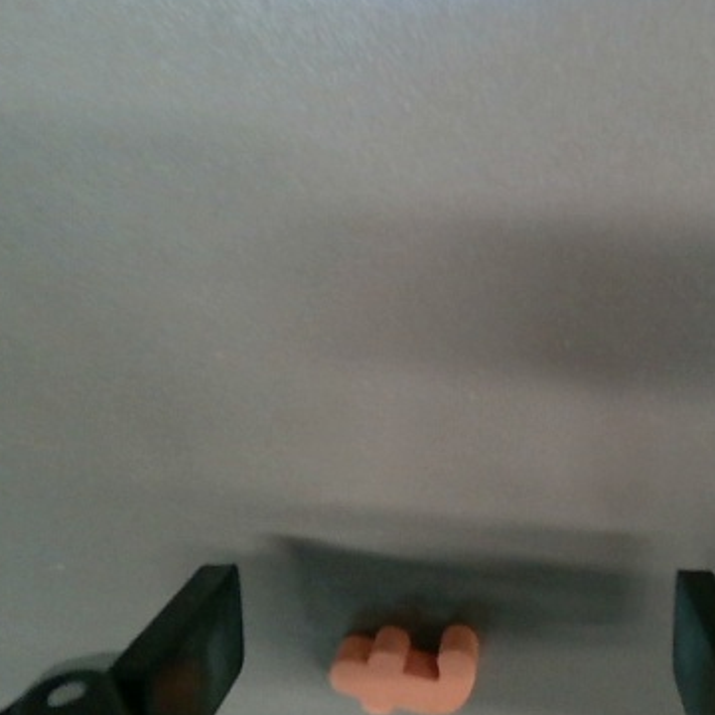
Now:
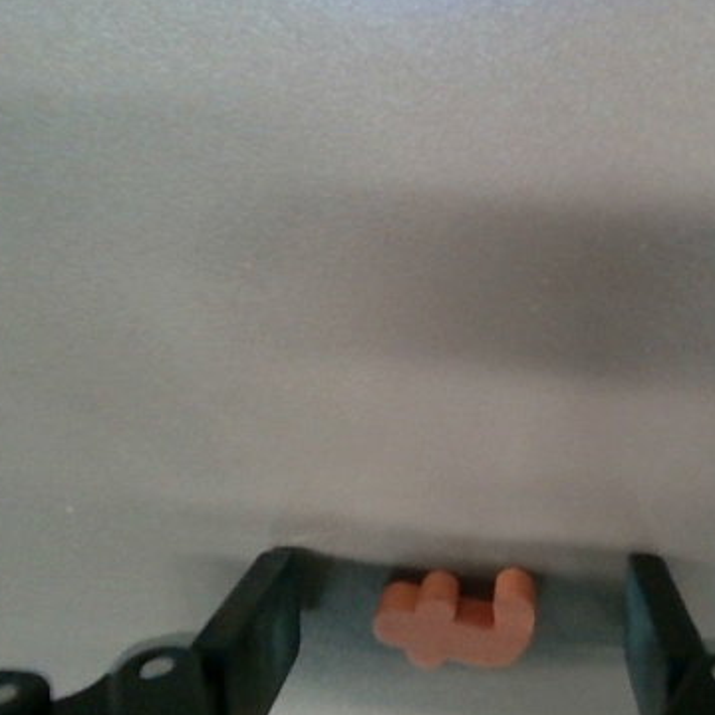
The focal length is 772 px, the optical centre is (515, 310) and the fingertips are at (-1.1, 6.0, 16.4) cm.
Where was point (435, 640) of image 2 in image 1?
[386, 689]
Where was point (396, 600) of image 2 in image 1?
[351, 652]
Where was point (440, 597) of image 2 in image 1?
[391, 650]
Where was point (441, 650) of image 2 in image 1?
[391, 698]
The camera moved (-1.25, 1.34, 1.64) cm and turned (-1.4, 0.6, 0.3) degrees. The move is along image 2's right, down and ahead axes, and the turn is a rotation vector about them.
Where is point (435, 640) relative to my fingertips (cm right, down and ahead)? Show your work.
Match in image 1: (386, 689)
Lens distortion: small
With the camera's turn undone = (386, 689) rotated by (1.4, -0.6, -0.3) degrees = (381, 667)
Disparity in x = 381 − 435 = -54 px
Pixels from centre = 381 − 515 = -134 px
Depth = (focal length × move right − pixels from centre × move ahead) / disparity = (772 × (-1.25) − (-134) × 1.64) / (-54) = (-965 − (-219.76)) / (-54) = -745.24 / (-54) = 13.8 cm
Right of the camera = (x − centre x) × depth / focal length = (435 − 515) × 13.8 / 772 = -1.4 cm
Down from the camera = (y − centre y) × depth / focal length = (640 − 310) × 13.8 / 772 = 5.9 cm
Offset = (right, down, depth) − fingertips = (-1.4, 5.9, 13.8) − (-1.1, 6.0, 16.4) = (-0.3, -0.1, -2.6) cm
If I closed now, would that point be between the fingertips? maybe
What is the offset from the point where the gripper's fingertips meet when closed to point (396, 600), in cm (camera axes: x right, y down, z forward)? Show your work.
Match in image 1: (351, 652)
Lens distortion: small
With the camera's turn undone = (351, 652) rotated by (1.4, -0.6, -0.3) degrees = (346, 631)
Disparity in x = 346 − 396 = -50 px
Pixels from centre = 346 − 515 = -169 px
Depth = (focal length × move right − pixels from centre × move ahead) / disparity = (772 × (-1.25) − (-169) × 1.64) / (-50) = (-965 − (-277.16)) / (-50) = -687.84 / (-50) = 13.8 cm
Right of the camera = (x − centre x) × depth / focal length = (396 − 515) × 13.8 / 772 = -2.1 cm
Down from the camera = (y − centre y) × depth / focal length = (600 − 310) × 13.8 / 772 = 5.2 cm
Offset = (right, down, depth) − fingertips = (-2.1, 5.2, 13.8) − (-1.1, 6.0, 16.4) = (-1.0, -0.8, -2.6) cm
If I closed now, would that point be between the fingertips? maybe
